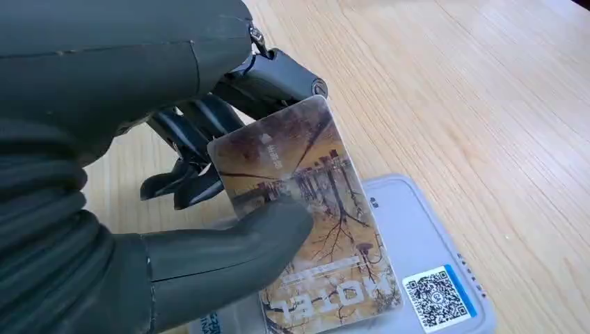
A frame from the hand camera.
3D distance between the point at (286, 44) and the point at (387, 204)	190 mm
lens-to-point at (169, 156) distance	209 mm
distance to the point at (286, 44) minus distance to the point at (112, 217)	110 mm
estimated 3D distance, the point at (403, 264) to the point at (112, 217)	179 mm
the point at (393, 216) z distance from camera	191 mm
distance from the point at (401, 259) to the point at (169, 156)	167 mm
